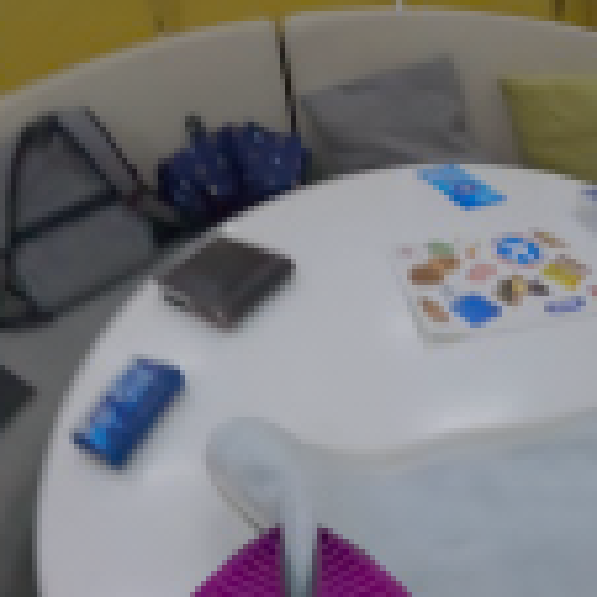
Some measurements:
Guess how far the surface at x=103, y=34 is from the lens.
1105 mm.
Distance of the surface at x=340, y=134 from the lens?
1088 mm.
By how much does the camera's distance to the surface at x=235, y=166 exceed its distance to the surface at x=441, y=509?
826 mm.
